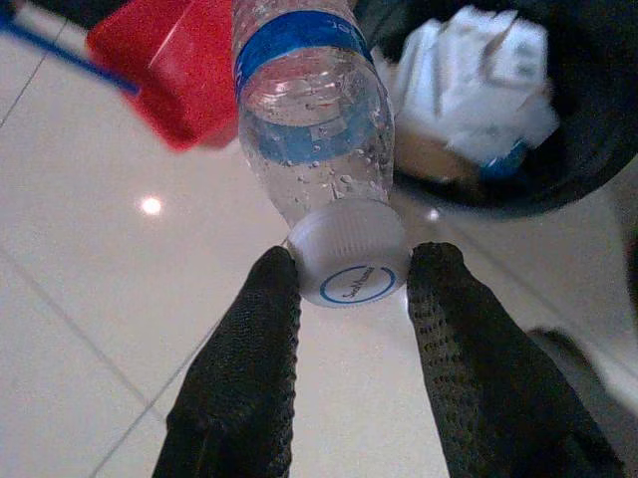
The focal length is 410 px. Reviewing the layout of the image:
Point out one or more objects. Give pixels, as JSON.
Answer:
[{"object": "clear water bottle", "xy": [314, 140]}]

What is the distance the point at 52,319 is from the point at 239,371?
32.33 inches

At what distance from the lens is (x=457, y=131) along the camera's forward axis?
44.5 cm

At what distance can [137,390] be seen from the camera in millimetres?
696

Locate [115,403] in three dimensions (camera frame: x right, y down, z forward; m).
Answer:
(-0.362, 0.289, 0.705)

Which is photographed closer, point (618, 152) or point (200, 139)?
point (618, 152)

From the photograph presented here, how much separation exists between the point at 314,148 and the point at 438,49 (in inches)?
13.75

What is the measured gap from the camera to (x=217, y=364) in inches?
2.44

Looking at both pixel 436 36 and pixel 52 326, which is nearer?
pixel 436 36

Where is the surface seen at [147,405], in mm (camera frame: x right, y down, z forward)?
(-302, 288, 694)

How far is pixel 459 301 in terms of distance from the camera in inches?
2.83

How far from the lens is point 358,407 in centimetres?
59.6

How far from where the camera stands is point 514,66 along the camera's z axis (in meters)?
0.39

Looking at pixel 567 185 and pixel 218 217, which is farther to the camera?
pixel 218 217

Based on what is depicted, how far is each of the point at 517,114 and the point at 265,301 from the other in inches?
16.95

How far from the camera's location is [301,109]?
123mm

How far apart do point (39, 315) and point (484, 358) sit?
0.86 m

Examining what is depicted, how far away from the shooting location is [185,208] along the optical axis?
0.65 meters
